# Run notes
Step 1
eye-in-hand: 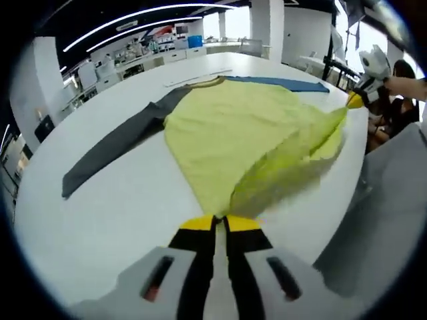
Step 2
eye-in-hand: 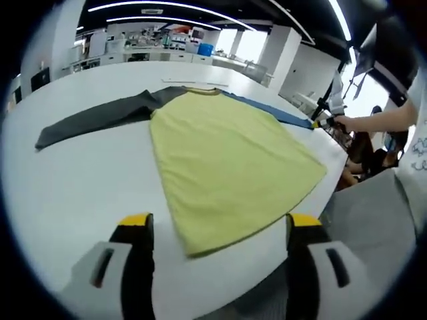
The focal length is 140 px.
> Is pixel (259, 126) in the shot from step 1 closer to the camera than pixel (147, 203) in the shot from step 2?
nope
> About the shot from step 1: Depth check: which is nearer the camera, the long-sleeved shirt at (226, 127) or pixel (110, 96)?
the long-sleeved shirt at (226, 127)
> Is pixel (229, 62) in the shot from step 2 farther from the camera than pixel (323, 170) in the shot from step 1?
yep
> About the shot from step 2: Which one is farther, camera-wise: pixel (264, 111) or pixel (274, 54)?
pixel (274, 54)
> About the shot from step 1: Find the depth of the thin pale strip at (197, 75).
around 49.5 centimeters
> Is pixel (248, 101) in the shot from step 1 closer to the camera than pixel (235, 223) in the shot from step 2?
nope
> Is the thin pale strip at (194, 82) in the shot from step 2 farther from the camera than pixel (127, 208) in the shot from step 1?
yep
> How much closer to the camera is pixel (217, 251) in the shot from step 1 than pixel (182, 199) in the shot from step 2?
3.5 centimeters
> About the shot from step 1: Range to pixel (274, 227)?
around 13.3 centimeters
